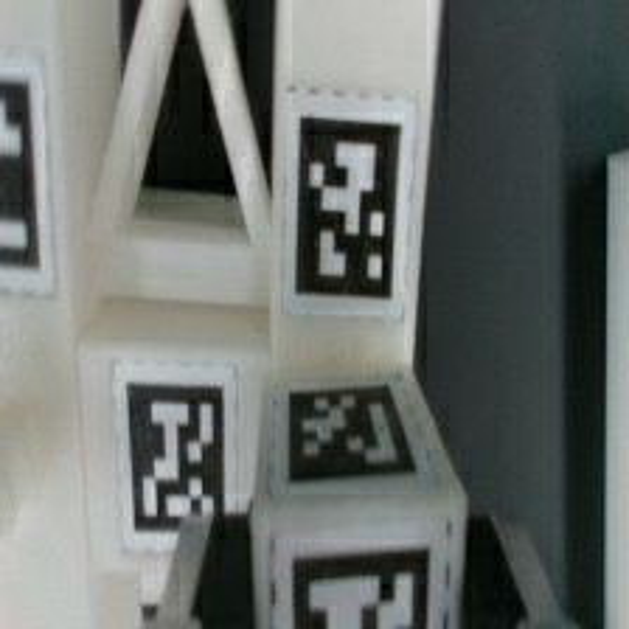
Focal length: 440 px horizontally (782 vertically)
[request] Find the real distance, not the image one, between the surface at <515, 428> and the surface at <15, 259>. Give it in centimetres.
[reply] 20 cm
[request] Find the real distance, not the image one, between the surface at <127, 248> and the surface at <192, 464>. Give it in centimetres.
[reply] 3 cm
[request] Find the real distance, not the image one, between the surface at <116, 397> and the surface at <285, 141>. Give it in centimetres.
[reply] 5 cm
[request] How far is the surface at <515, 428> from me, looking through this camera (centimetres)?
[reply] 21 cm
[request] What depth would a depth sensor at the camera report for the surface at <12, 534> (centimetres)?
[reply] 10 cm
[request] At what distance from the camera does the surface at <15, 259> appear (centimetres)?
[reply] 9 cm
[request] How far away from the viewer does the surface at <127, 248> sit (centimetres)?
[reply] 10 cm
